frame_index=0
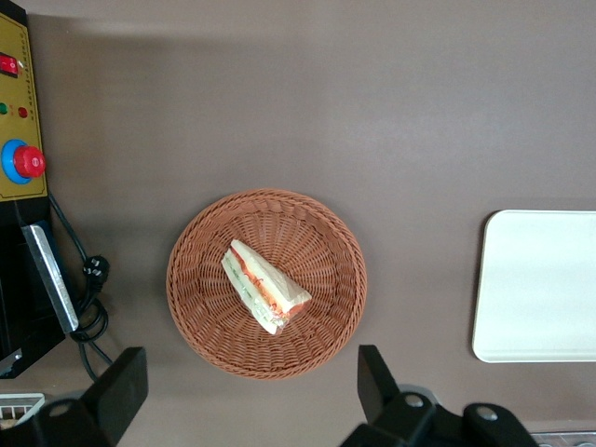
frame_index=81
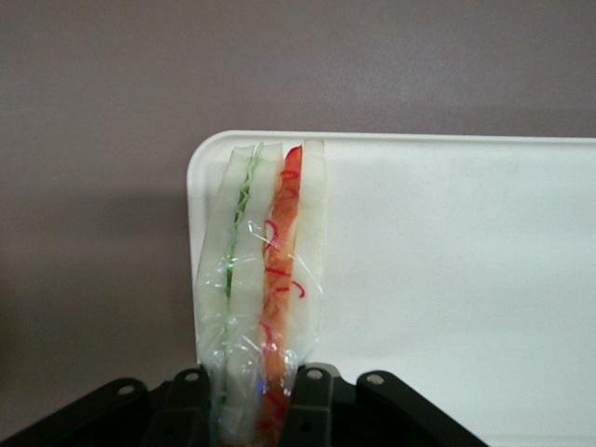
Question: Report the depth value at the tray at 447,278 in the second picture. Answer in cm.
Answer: 28.0 cm

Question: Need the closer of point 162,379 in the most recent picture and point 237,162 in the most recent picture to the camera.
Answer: point 237,162 in the most recent picture

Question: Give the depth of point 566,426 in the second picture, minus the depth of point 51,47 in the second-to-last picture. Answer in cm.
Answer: -20.8 cm

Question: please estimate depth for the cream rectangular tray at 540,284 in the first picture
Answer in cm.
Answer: 60.7 cm

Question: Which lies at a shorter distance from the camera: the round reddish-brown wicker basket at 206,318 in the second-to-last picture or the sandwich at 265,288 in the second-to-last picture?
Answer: the sandwich

